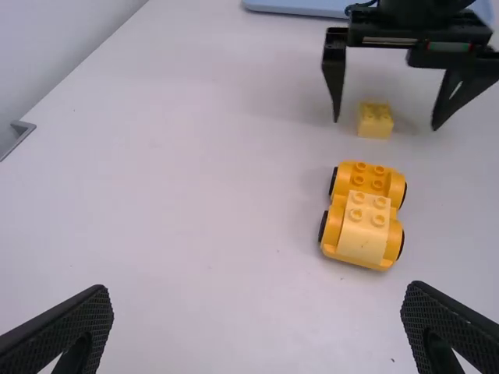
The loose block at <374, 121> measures 34 mm across.
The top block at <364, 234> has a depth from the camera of 216 mm.
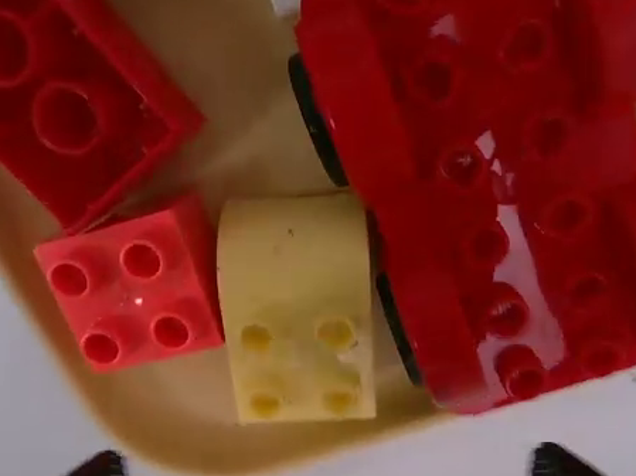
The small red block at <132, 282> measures 36 mm across.
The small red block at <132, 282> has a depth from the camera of 122 mm.
